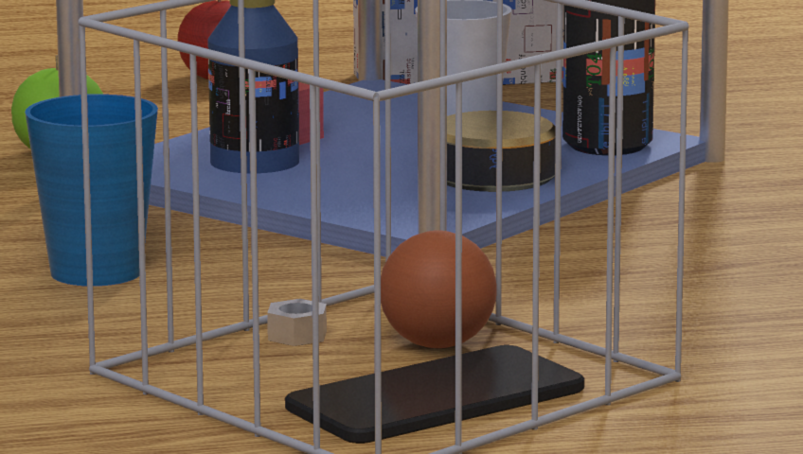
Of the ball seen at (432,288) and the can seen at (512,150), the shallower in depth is the ball.
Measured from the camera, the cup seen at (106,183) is 1.94m away.
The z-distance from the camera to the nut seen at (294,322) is 1.85m.
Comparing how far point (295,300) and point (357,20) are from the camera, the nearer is point (295,300).
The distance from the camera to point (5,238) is 2.07m.
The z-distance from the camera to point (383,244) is 2.02m.
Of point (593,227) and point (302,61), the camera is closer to point (593,227).
